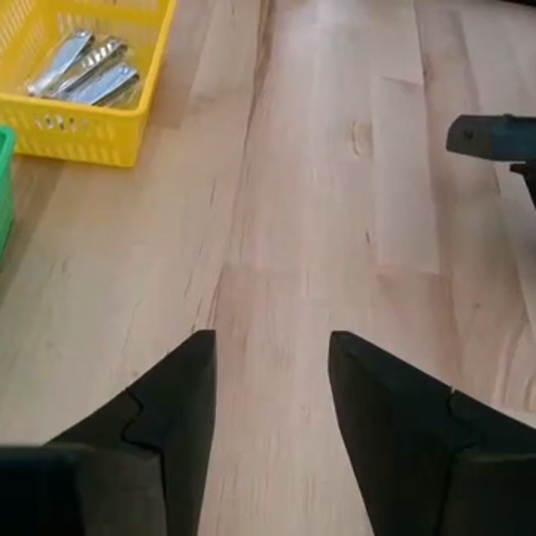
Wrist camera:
**Question:** From what you can see on screen, is the yellow bin at 67,131 up or down from the small silvery tube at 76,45? Return JSON.
**Answer:** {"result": "down"}

**Question:** Tell me if the small silvery tube is on the left or right side of the fingertips as seen in the image. Return JSON.
**Answer:** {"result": "left"}

**Question:** Moving the gripper left: does that take it toward the yellow bin at 67,131? Return JSON.
**Answer:** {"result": true}

